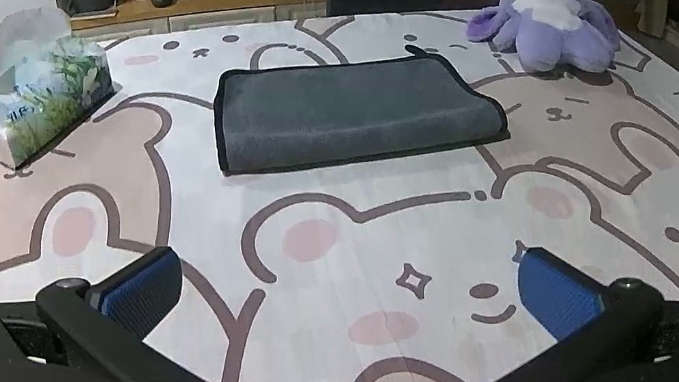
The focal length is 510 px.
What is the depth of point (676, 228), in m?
0.43
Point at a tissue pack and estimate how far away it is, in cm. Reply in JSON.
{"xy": [40, 92], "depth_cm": 47.4}
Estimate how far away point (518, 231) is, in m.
0.43
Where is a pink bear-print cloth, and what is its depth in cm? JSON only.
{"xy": [352, 236], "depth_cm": 42.1}
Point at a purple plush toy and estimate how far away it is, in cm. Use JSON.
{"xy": [550, 34], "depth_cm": 64.5}
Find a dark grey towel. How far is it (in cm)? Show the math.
Location: (355, 113)
Edge pixels: (214, 127), (477, 91)
Size in the image = √((477 - 214)² + (127 - 91)²) = 265 px
True size ≈ 30.2 cm
Distance = focal length × true size / size in the image = 510 × 30.2 / 265 = 58.1 cm
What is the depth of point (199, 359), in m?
0.32
